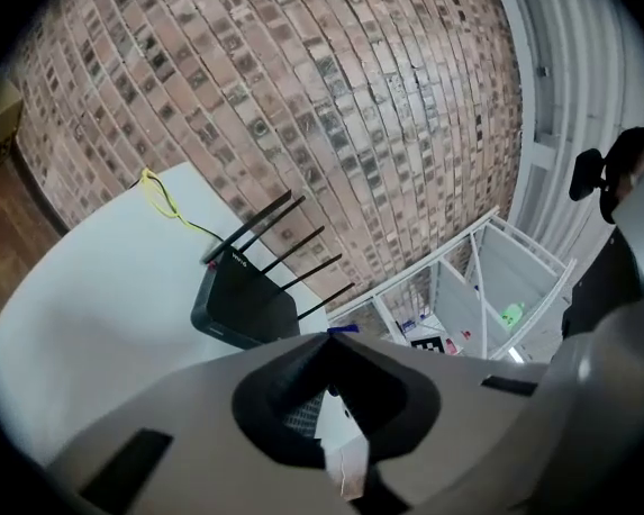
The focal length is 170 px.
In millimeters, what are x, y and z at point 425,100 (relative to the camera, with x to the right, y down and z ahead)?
(353, -541, 384)

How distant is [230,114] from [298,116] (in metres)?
0.182

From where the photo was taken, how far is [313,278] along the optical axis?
784mm

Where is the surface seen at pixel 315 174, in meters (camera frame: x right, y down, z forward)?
(-0.023, -0.259, 0.494)

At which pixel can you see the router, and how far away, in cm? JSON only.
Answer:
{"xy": [241, 304], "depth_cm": 28.2}

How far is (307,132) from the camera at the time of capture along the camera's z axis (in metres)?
0.407

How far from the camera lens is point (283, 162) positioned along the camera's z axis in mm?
448

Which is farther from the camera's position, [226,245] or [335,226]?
[335,226]

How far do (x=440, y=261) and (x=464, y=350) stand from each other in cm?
90.9

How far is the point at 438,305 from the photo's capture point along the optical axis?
4.113ft

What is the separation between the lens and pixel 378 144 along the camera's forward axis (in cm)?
46.8

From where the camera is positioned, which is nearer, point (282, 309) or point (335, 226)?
point (282, 309)

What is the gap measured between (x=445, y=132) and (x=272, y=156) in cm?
66.4

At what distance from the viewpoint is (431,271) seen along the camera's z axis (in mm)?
1025

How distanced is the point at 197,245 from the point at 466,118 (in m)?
1.035

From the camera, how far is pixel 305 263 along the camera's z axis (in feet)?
2.344

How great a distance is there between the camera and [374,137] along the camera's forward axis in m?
0.452

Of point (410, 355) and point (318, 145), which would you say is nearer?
point (410, 355)
